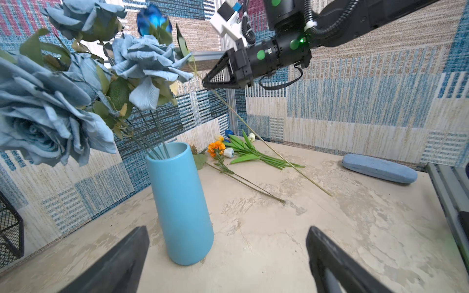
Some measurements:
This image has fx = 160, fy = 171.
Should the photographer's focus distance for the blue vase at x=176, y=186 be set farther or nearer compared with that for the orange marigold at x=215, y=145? nearer
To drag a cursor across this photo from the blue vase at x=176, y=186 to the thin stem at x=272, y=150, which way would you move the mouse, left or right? right
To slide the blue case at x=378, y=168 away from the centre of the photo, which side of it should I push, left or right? left
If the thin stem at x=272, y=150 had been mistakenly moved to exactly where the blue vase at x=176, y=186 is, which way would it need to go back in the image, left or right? right
